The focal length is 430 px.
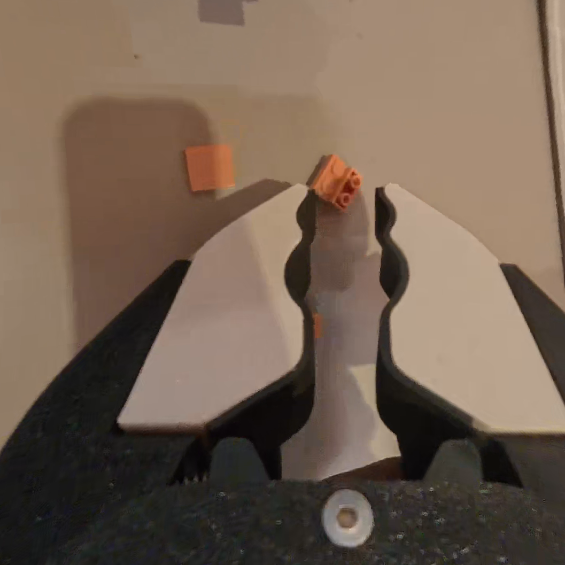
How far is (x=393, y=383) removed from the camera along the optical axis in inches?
2.83

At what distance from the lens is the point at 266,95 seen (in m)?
0.161

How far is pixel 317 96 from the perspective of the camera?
0.163 metres

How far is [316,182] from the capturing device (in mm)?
158

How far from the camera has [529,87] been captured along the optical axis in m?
0.175

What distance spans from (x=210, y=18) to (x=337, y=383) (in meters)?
0.148

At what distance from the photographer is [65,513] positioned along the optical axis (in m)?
0.062

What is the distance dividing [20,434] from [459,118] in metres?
0.178

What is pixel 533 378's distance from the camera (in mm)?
68

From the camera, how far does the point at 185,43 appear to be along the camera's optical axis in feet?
0.510

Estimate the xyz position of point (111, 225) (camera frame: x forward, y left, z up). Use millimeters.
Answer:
(158, 57, 21)

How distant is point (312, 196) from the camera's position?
117mm

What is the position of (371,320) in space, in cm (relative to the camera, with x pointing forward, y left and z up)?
(17.4, -3.7, -1.5)

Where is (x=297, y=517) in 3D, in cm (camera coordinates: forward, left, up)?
(5.4, -0.2, -2.7)
